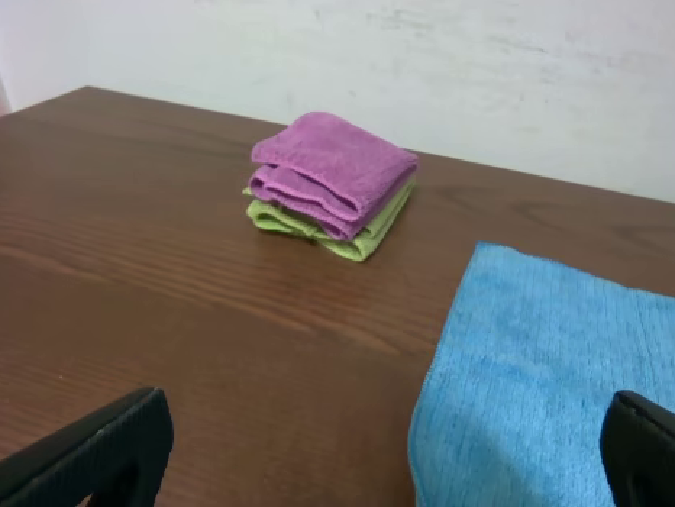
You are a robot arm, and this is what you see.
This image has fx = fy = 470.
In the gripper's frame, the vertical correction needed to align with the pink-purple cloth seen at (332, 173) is 4 centimetres down.
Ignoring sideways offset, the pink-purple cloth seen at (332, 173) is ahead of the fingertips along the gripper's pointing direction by 30 centimetres.
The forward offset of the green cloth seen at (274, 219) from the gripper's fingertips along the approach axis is 31 centimetres.
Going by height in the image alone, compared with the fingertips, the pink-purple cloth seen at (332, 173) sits higher.
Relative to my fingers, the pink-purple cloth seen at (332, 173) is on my left.
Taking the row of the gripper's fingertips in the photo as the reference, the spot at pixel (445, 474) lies below it.
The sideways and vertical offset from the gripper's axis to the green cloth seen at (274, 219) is 10 centimetres left and 9 centimetres down.
